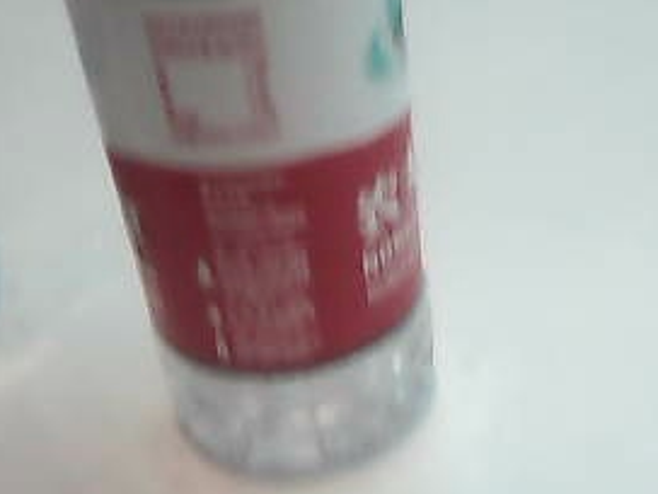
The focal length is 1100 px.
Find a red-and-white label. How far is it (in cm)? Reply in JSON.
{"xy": [247, 95], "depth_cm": 18.7}
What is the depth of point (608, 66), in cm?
39.8
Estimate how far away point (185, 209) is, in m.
0.202
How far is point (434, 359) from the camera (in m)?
0.278
